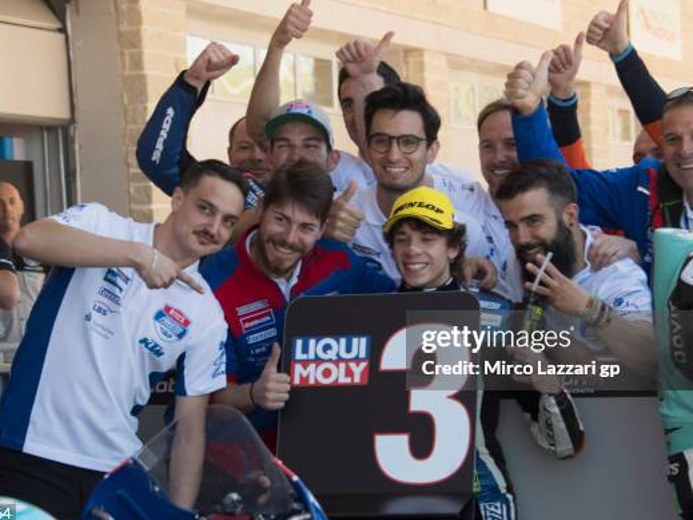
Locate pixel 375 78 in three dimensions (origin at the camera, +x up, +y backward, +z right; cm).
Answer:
(81, -564, 13)

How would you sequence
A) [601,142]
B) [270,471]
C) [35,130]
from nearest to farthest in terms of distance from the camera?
[270,471]
[35,130]
[601,142]

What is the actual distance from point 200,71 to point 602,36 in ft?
5.44

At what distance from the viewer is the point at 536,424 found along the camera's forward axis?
416 centimetres

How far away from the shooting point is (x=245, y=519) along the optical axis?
2971 mm

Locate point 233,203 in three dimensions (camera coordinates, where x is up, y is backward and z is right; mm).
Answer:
(182, -4105, -369)

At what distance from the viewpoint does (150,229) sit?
4200mm

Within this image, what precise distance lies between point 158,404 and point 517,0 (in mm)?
12204

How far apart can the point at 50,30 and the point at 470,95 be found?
21.7 ft

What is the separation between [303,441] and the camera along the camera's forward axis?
13.5ft

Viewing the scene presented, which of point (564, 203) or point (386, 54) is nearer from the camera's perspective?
point (564, 203)

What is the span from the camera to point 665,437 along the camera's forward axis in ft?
13.0

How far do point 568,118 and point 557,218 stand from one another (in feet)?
4.02

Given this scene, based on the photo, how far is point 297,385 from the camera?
4.15m

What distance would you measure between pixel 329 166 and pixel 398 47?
893 centimetres

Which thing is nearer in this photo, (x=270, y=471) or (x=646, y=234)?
(x=270, y=471)

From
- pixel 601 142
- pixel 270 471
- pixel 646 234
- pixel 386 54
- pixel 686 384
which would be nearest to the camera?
pixel 270 471

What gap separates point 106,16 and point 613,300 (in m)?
7.24

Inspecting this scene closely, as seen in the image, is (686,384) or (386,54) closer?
(686,384)

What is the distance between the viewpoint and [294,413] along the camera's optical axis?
4.14m

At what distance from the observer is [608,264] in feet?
14.0

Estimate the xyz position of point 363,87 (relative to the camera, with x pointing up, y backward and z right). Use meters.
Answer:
(0.76, -5.59, 0.08)

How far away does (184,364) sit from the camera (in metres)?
4.06
